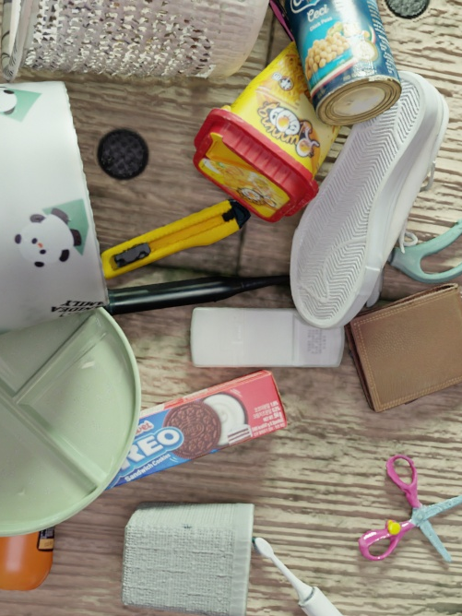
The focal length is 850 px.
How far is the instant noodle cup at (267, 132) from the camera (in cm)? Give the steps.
Opposite edges: (195, 166), (303, 73)
Real span ≈ 13.0 cm
Span in pixels = √((303 − 195)² + (166 − 73)²) = 143 px
Depth = focal length × real span / span in pixels = 850 × 13.0 / 143 = 77.3 cm
